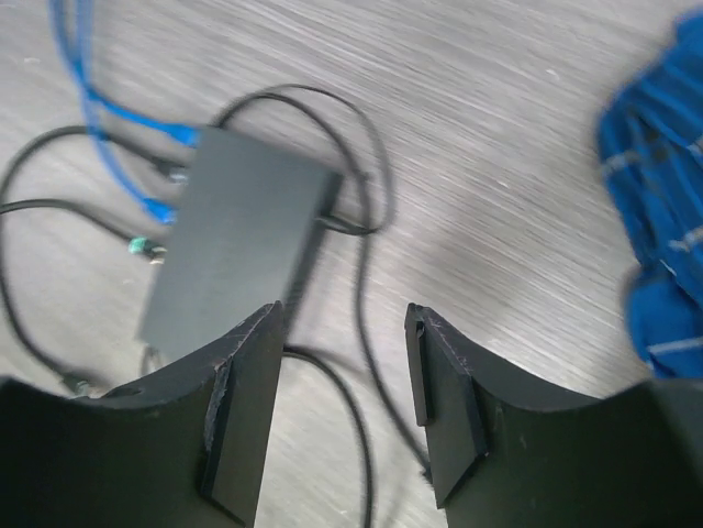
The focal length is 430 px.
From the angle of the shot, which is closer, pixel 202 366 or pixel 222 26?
pixel 202 366

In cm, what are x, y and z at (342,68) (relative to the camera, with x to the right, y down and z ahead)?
(-0.7, -12.4, 27.2)

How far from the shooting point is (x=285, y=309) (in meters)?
0.273

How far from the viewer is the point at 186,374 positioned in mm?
84

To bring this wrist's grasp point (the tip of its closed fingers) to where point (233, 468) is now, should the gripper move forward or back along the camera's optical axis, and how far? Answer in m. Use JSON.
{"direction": "back", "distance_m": 0.059}

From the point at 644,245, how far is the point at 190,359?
0.733ft

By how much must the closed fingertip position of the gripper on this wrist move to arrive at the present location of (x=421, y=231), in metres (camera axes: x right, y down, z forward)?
(0.044, -0.037, 0.113)

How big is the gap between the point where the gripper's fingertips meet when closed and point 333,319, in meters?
0.137

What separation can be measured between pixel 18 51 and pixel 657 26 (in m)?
0.469

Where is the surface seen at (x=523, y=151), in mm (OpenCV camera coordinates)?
(96, -63, 241)

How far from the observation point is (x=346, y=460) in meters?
0.288

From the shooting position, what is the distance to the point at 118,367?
1.150 ft

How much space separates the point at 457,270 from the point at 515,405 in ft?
0.656

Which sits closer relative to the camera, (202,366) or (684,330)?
(202,366)

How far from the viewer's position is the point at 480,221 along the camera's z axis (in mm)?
251

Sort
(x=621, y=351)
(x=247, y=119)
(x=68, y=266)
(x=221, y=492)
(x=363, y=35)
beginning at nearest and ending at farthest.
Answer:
1. (x=221, y=492)
2. (x=621, y=351)
3. (x=363, y=35)
4. (x=247, y=119)
5. (x=68, y=266)

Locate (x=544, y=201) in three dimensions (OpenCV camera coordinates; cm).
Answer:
(10.7, -3.4, 23.9)

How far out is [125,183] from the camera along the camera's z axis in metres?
0.315

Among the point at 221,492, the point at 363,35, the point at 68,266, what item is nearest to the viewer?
the point at 221,492

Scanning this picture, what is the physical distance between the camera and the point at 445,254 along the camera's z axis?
25.9cm

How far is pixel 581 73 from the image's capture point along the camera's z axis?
228 mm

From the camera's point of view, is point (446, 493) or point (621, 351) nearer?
point (446, 493)

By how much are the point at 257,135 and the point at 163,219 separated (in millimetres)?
89

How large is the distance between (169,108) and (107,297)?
0.526ft

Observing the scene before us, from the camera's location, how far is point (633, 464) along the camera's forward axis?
0.038 metres

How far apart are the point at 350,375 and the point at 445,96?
18.4cm

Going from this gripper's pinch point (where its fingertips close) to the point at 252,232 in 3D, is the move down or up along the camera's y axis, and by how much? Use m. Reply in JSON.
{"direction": "up", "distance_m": 0.037}
